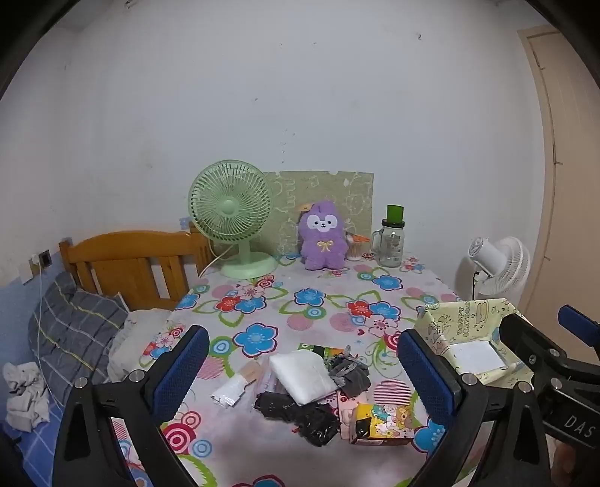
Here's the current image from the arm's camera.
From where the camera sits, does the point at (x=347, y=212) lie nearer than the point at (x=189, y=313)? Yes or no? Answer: No
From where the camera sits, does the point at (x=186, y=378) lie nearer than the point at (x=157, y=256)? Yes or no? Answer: Yes
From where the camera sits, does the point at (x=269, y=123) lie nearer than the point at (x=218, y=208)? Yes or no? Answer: No
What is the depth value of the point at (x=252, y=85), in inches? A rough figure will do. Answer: Looks like 24 inches.
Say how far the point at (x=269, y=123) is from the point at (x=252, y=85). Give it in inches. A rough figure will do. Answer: Roughly 6 inches.
